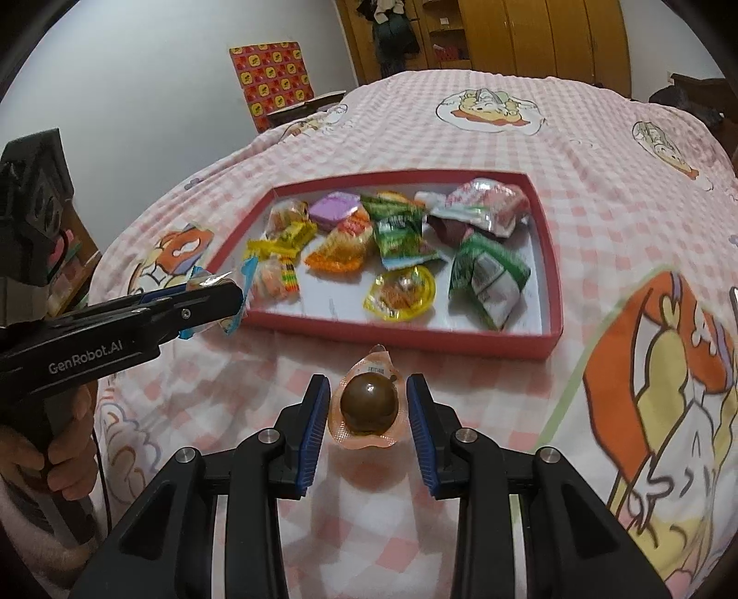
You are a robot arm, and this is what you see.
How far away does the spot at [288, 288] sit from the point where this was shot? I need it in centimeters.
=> Its depth is about 21.6 cm.
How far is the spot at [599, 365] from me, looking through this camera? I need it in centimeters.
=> It's about 12.7 cm away.
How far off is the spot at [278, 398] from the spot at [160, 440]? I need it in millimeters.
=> The distance is about 105 mm.
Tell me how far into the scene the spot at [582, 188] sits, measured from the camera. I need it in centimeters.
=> It's about 24.4 cm away.
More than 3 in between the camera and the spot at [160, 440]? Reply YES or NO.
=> YES.
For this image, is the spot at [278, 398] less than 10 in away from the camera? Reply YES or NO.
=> YES.
